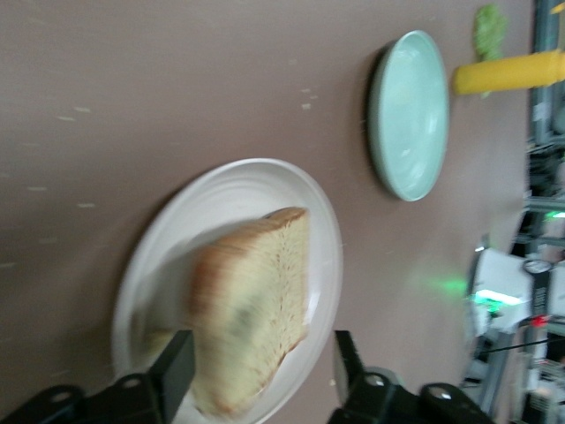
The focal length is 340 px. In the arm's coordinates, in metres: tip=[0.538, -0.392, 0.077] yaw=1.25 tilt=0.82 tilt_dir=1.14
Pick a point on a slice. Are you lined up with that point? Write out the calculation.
Slice: pixel (248, 284)
Where the gripper would land if lowered vertically: (203, 313)
Error right in the picture ≈ 0.032 m
Error up in the picture ≈ 0.009 m
Picture right, in the arm's axes = (cos(yaw), sin(yaw)) = (cos(1.25), sin(1.25)) = (0.315, 0.949)
Picture up, in the arm's axes = (-sin(yaw), cos(yaw)) = (-0.949, 0.315)
Move = error right × picture right + error up × picture up = 0.032 × (0.315, 0.949) + 0.009 × (-0.949, 0.315) = (0.002, 0.033) m
Target = tip + move = (0.538, -0.392) + (0.002, 0.033) = (0.540, -0.359) m
Length of the move = √(0.002² + 0.033²) = 0.033 m
Lined up (within 0.02 m)? 0.033 ≥ 0.02, so no
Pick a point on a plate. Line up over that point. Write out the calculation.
Plate: pixel (409, 96)
Where the gripper would land if lowered vertically: (203, 313)
Error right in the picture ≈ 0.346 m
Error up in the picture ≈ 0.164 m
Picture right, in the arm's axes = (cos(yaw), sin(yaw)) = (cos(1.25), sin(1.25)) = (0.315, 0.949)
Picture up, in the arm's axes = (-sin(yaw), cos(yaw)) = (-0.949, 0.315)
Move = error right × picture right + error up × picture up = 0.346 × (0.315, 0.949) + 0.164 × (-0.949, 0.315) = (-0.047, 0.380) m
Target = tip + move = (0.538, -0.392) + (-0.047, 0.380) = (0.491, -0.012) m
Length of the move = √((-0.047)² + 0.380²) = 0.383 m
Lined up already (within 0.02 m)? 0.383 ≥ 0.02, so no
